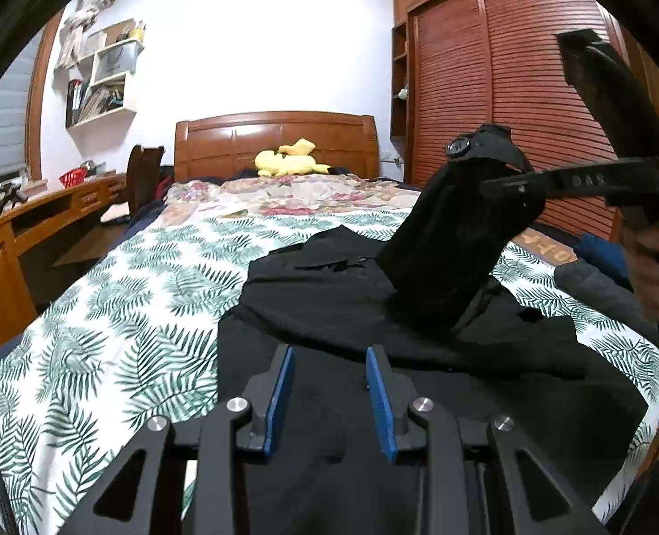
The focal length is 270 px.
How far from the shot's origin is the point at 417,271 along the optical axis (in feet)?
0.90

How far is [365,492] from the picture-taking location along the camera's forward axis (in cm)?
13.9

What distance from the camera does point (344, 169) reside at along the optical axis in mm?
1746

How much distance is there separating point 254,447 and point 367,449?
0.16m

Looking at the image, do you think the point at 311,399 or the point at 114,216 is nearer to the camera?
the point at 311,399

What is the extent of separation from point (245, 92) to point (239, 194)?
0.90m

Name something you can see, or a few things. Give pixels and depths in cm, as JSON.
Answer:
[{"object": "black coat", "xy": [335, 297], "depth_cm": 39.7}, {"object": "palm-leaf bedspread", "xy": [134, 306], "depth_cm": 36.9}, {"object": "wooden headboard", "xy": [228, 142], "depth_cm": 162.7}, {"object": "yellow plush toy", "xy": [290, 162], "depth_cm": 161.5}]

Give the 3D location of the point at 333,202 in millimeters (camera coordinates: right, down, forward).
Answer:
(19, -295, 1214)

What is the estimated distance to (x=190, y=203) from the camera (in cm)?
119.6

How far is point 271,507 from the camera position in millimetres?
122

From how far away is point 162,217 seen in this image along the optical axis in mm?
991

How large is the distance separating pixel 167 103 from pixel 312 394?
2.12 metres

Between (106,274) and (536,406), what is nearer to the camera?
(536,406)

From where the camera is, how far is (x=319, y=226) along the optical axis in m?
0.81

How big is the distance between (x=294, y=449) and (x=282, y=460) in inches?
0.57

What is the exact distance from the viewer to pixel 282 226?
803 mm

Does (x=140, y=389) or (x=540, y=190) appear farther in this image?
(x=140, y=389)

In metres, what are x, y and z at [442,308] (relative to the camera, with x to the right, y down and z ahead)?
(0.125, 0.044, 0.283)
